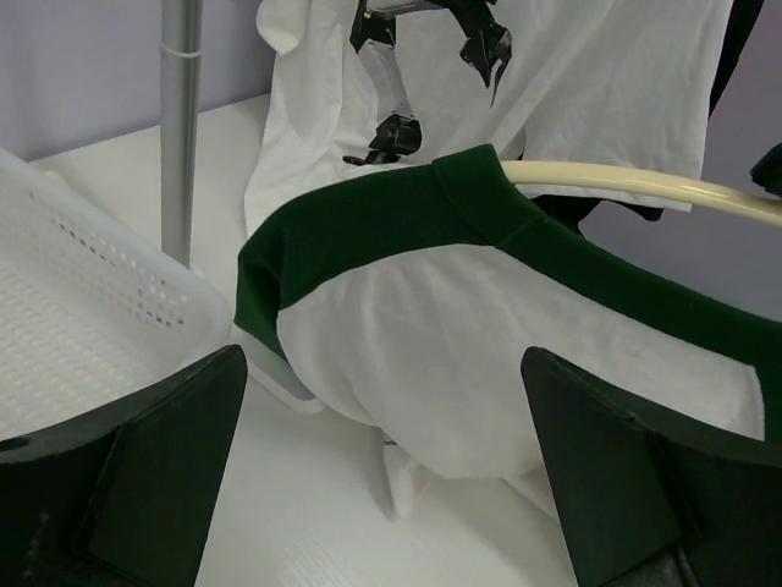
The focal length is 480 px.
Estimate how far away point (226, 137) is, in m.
0.622
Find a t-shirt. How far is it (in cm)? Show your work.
Pixel: (384, 84)
Endpoints: (269, 116), (706, 116)
Apparent size = 706 - 269 = 437 px
True size ≈ 48.9 cm
Depth = focal length * true size / apparent size = 480 * 48.9 / 437 = 53.7 cm
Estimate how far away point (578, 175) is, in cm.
18.2
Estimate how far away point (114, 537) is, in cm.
7.8
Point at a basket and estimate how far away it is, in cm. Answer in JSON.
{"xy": [104, 317], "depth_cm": 43.1}
